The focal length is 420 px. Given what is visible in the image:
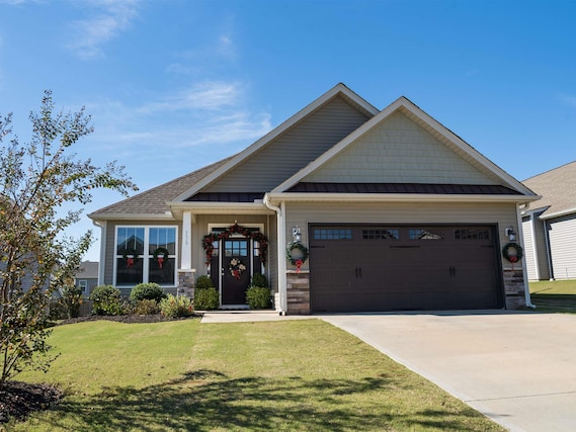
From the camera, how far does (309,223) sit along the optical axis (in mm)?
10915

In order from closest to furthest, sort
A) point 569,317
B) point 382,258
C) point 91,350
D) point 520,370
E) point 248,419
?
1. point 248,419
2. point 520,370
3. point 91,350
4. point 569,317
5. point 382,258

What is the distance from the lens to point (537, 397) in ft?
13.6

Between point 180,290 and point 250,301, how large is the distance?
203 cm

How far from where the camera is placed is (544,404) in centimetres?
395

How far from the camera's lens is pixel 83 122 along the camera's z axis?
4.78 m

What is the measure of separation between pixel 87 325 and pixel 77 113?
6.69 meters

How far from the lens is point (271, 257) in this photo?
41.9 feet

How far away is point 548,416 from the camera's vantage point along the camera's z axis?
12.0 ft

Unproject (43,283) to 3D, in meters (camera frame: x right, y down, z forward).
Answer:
(-2.63, 0.73, 4.41)

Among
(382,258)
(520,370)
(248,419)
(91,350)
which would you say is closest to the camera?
(248,419)

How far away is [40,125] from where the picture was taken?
4.66 meters

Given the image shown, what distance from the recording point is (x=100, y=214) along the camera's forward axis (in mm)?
13856

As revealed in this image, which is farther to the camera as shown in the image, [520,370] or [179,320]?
[179,320]

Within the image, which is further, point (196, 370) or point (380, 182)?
point (380, 182)

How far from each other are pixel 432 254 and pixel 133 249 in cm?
964

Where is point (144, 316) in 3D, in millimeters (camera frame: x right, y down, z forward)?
(-3748, 2612, 10797)

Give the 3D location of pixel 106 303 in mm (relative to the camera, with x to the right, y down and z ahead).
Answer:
(-5123, 2461, 11674)

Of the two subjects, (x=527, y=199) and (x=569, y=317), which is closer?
(x=569, y=317)

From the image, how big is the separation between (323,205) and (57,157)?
7.30m

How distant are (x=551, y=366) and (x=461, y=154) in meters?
8.18

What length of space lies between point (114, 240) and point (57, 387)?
10.0 m

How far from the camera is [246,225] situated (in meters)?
13.3
